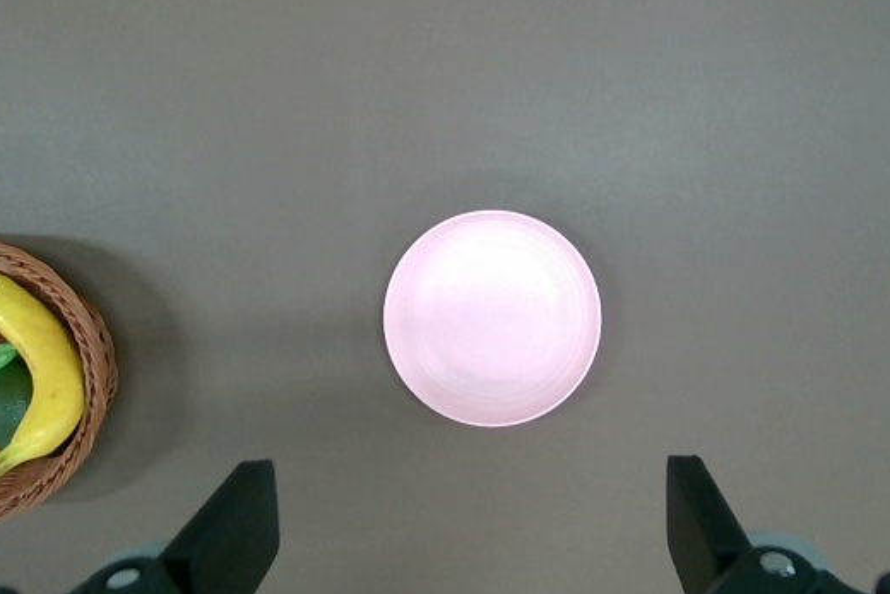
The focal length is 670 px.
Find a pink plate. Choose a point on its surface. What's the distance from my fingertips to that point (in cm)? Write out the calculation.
Where the fingertips would meet: at (472, 469), depth ≈ 16.4 cm
Pink plate: at (493, 315), depth ≈ 62.0 cm
Ahead = object depth - fingertip depth = 62.0 - 16.4 = 45.6 cm
Right of the fingertips ≈ -1.0 cm
Down from the fingertips ≈ 2.2 cm
Straight-line distance = √(ahead² + right² + down²) = √(45.6² + (-1.0)² + 2.2²) = 45.7 cm
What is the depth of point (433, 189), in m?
0.62
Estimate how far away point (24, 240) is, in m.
0.62
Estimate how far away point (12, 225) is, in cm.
62.2
